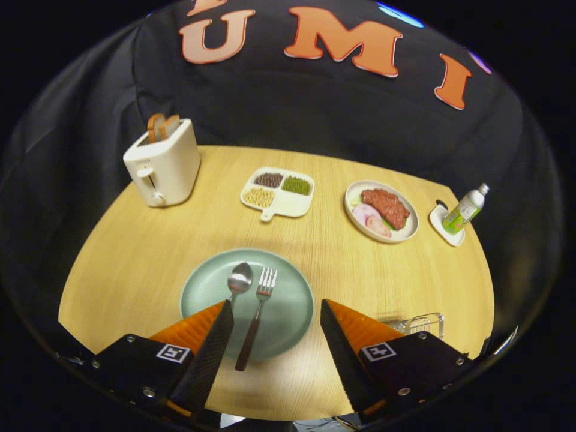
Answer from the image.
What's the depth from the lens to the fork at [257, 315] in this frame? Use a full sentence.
The fork at [257, 315] has a depth from the camera of 261 mm.

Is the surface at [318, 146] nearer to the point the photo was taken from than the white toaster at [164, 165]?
No.

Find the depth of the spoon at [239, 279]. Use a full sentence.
The spoon at [239, 279] sits 295 mm from the camera.

